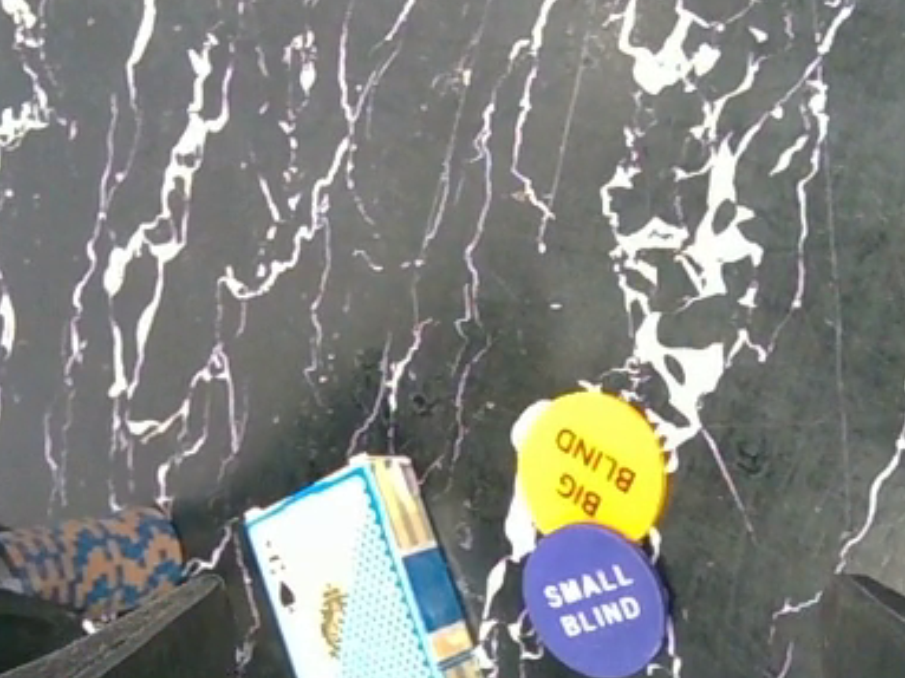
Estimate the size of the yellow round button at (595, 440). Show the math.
Real span ≈ 3.8 cm
Edge pixels: (589, 522), (599, 392)
Span in the image = sqrt((599 - 589)^2 + (522 - 392)^2) = 130 px
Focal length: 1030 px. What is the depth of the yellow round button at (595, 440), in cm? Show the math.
Distance = focal length * real span / span in the image = 1030 * 3.8 / 130 = 30.1 cm
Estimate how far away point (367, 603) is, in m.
0.33
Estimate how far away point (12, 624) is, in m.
0.34
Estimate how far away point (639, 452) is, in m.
0.29
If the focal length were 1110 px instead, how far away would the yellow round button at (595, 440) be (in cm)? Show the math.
Distance = focal length * real span / span in the image = 1110 * 3.8 / 130 = 32.4 cm
